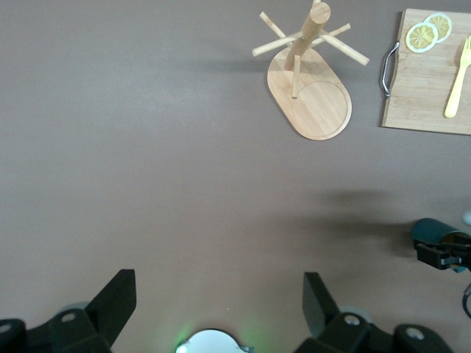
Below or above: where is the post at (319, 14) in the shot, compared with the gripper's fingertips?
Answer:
Above
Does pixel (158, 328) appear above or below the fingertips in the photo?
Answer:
Below
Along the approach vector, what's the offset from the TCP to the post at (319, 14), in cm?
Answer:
19.5 cm
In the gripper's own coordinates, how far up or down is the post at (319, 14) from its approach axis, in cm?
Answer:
24.3 cm up
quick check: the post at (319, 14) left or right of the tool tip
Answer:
Right
